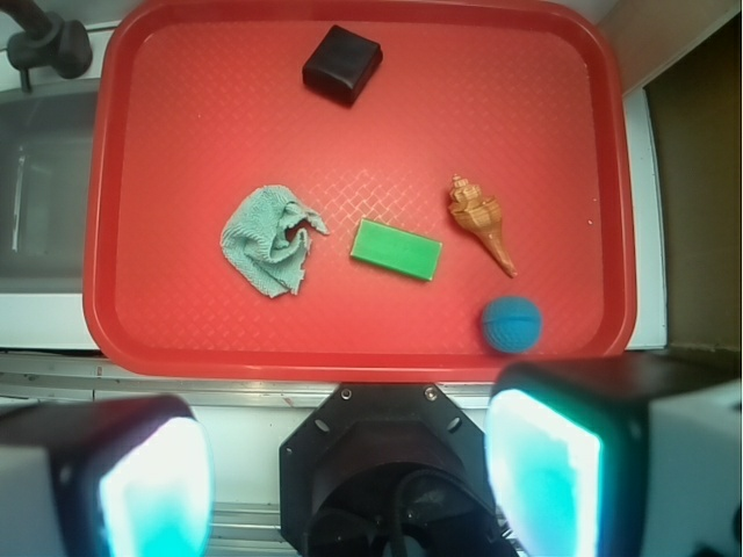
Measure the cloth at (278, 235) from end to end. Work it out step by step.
Actual size ≈ 6.8 cm
Edge pixels: (243, 276), (305, 205)
Apparent size = √((305 - 243)² + (276 - 205)²) = 94 px
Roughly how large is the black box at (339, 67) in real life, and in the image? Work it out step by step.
Actual size ≈ 5.0 cm
Edge pixels: (322, 94), (360, 37)
Apparent size = √((360 - 322)² + (94 - 37)²) = 69 px
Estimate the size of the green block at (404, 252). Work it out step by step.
Actual size ≈ 6.0 cm
Edge pixels: (356, 237), (436, 263)
Apparent size = √((436 - 356)² + (263 - 237)²) = 84 px
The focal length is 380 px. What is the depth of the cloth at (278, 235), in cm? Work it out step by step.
Depth = focal length · actual size / apparent size = 380 · 6.8 / 94 = 27.5 cm
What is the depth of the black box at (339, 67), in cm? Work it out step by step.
Depth = focal length · actual size / apparent size = 380 · 5.0 / 69 = 27.5 cm
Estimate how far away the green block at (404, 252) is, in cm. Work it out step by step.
Depth = focal length · actual size / apparent size = 380 · 6.0 / 84 = 27.1 cm
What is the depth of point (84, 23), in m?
0.30
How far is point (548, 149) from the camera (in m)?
0.30
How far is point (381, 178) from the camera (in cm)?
29.1
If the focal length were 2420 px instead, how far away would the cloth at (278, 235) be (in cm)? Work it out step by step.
Depth = focal length · actual size / apparent size = 2420 · 6.8 / 94 = 175.1 cm
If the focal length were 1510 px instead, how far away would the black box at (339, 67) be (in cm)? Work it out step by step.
Depth = focal length · actual size / apparent size = 1510 · 5.0 / 69 = 109.4 cm
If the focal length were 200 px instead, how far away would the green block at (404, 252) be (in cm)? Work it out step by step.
Depth = focal length · actual size / apparent size = 200 · 6.0 / 84 = 14.3 cm
